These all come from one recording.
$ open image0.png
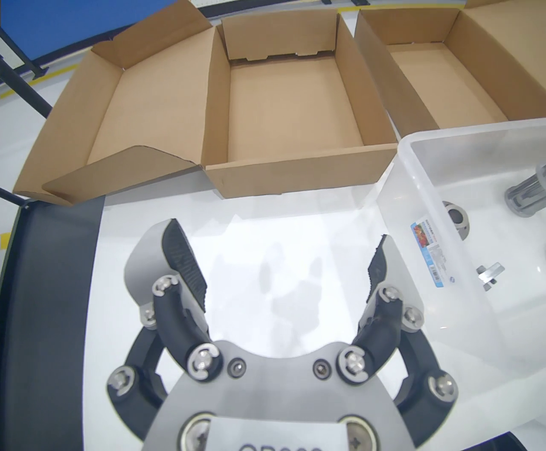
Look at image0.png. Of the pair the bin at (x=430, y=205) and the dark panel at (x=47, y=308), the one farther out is the dark panel.
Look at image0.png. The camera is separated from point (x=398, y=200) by 21.0cm.
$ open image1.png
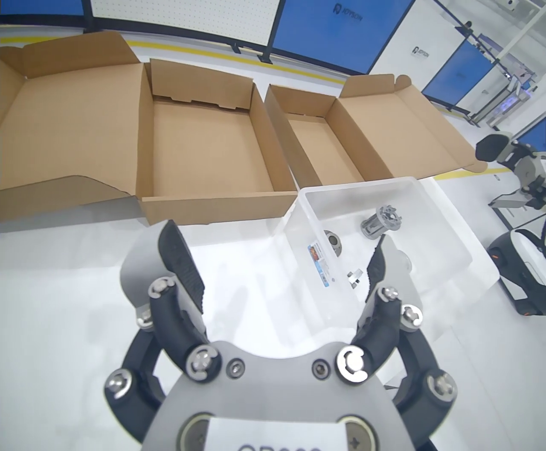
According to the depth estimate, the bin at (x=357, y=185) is 33.9cm from the camera.
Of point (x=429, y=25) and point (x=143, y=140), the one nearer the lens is point (x=143, y=140).
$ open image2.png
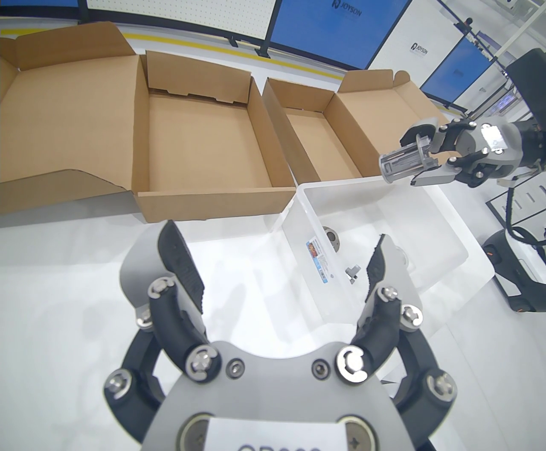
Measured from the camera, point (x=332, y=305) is 27.3cm away.
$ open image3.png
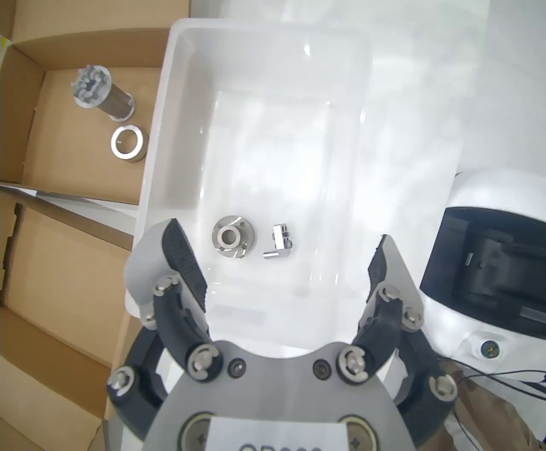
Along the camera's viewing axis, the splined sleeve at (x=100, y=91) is 23.8cm out.
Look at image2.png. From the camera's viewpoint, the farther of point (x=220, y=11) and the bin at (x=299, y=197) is point (x=220, y=11).
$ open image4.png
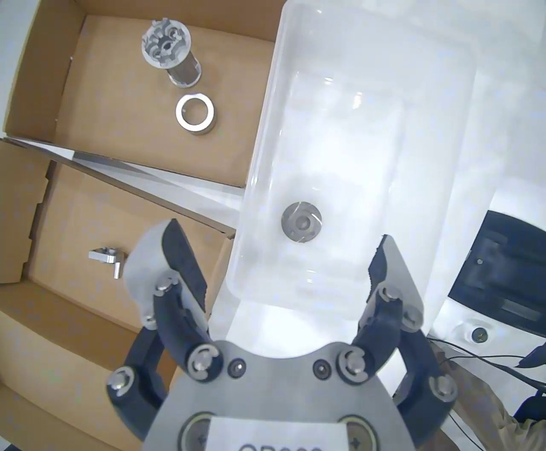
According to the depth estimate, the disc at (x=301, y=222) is 26.8cm from the camera.
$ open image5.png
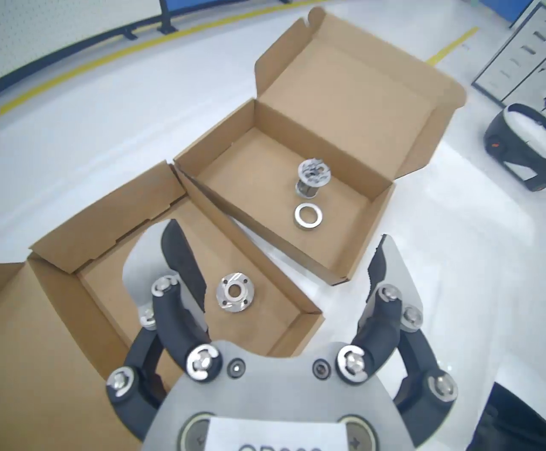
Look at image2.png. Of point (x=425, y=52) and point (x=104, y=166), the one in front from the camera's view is point (x=104, y=166).
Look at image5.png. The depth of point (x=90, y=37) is 101.9cm.
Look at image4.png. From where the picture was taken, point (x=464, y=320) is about 53.2cm away.
